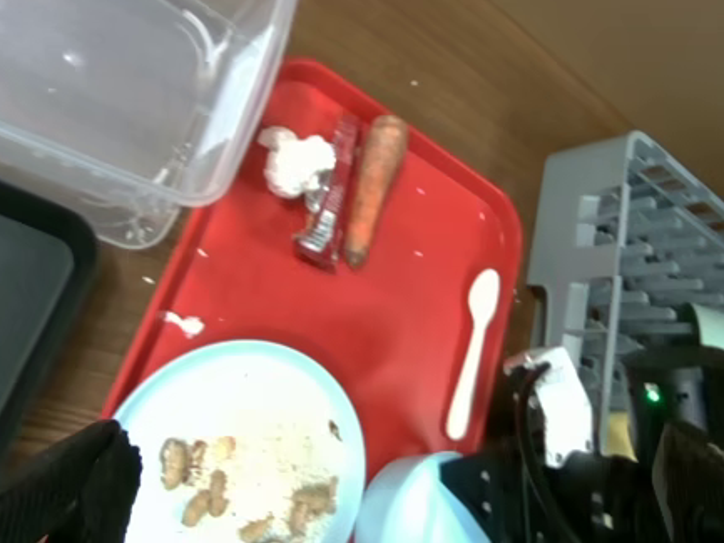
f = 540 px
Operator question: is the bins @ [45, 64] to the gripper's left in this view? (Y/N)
Y
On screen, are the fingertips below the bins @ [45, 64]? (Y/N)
Y.
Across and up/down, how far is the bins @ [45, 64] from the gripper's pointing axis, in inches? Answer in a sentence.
To line the gripper up with the bins @ [45, 64] in its own frame, it should move 8.6 in left and 1.3 in up.
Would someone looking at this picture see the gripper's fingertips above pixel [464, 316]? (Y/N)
N.
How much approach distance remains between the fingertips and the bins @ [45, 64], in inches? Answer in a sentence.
In the pointing direction, the distance still to close between the jaws and the bins @ [45, 64] is 11.1 in.
